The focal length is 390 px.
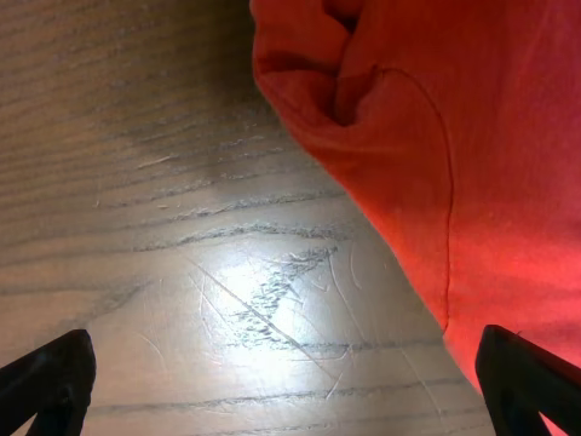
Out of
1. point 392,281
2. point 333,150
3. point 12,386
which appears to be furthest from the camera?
point 392,281

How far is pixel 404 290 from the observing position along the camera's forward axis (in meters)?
0.16

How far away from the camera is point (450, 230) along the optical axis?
13.9 cm

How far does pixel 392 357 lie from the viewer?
16.9cm

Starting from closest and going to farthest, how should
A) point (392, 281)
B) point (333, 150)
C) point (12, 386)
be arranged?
point (12, 386)
point (333, 150)
point (392, 281)

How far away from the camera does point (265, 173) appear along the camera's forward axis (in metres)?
0.15

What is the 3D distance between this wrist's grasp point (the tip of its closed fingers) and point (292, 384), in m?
0.09

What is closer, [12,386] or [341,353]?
[12,386]

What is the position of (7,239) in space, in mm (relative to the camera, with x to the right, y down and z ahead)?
(-119, 9, 162)

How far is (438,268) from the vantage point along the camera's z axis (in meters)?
0.14

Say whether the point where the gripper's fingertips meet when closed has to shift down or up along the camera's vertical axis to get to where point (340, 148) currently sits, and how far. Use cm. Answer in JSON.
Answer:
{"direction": "up", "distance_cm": 5.7}

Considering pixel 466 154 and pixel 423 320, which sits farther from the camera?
pixel 423 320

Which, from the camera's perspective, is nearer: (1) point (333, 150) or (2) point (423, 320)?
(1) point (333, 150)

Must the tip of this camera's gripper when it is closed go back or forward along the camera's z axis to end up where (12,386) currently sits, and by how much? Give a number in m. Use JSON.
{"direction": "back", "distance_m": 0.028}

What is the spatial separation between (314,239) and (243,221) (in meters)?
0.03

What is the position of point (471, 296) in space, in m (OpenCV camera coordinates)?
(0.069, 0.030, 0.151)

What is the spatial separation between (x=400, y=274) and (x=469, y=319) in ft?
0.10

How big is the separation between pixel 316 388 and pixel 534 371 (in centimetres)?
11.5

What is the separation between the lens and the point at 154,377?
6.99 inches

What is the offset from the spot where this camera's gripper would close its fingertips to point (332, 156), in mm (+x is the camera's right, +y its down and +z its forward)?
(16, -55, 36)

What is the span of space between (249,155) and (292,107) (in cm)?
2.9

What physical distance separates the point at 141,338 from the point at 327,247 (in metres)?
0.09

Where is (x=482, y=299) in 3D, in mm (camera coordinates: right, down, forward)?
(74, 31, 152)

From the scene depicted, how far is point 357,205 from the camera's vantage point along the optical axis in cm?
15.1

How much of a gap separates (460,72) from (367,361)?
11.9cm

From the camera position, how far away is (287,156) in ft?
0.48

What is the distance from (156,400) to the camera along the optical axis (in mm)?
181
